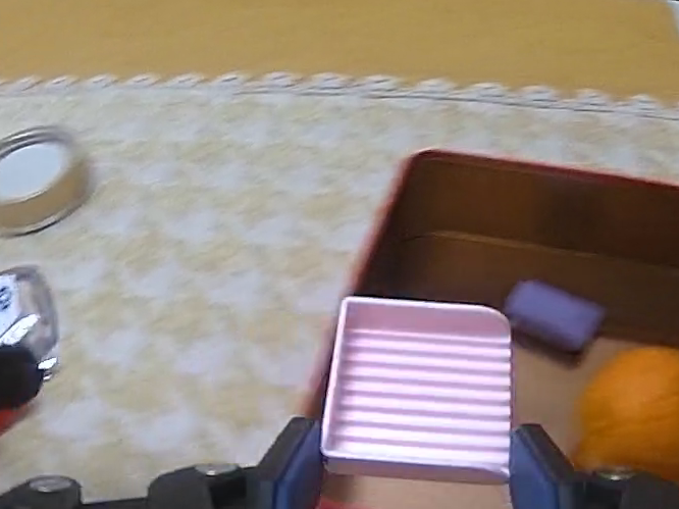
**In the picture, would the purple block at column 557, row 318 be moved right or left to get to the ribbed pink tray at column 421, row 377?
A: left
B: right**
A

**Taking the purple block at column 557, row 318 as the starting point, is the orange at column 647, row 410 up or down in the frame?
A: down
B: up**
A

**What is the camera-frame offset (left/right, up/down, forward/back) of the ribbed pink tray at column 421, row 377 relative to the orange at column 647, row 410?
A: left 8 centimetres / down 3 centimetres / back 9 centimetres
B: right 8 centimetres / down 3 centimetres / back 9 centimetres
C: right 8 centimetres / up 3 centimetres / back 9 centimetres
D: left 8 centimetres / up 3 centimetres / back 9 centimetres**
D

